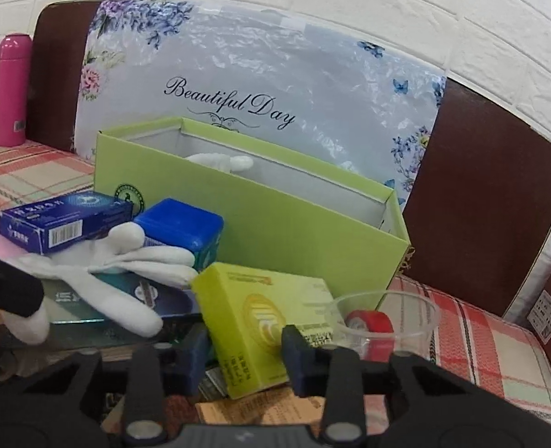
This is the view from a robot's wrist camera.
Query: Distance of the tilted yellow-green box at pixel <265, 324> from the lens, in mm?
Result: Its depth is about 144 mm.
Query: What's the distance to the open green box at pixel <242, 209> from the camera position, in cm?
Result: I'd say 25.9 cm.
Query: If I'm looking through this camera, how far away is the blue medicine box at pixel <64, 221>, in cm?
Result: About 20.3 cm from the camera.
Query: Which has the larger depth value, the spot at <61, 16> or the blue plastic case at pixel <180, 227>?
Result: That would be the spot at <61, 16>.
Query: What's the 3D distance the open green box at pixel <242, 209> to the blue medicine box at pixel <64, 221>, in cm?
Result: The distance is about 13.3 cm.
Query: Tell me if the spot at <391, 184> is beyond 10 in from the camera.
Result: Yes
